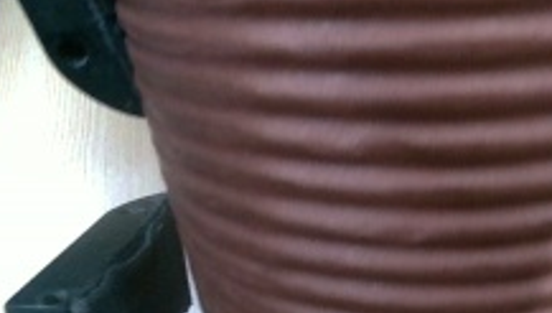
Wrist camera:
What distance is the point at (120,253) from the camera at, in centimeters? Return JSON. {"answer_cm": 7.6}
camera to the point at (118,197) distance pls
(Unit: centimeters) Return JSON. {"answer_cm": 20.7}
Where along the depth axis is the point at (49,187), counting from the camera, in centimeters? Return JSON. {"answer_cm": 21.7}
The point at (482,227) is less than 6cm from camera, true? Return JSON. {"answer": true}
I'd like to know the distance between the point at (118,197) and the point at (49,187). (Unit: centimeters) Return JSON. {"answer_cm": 2.9}
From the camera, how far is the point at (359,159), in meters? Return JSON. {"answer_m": 0.044}
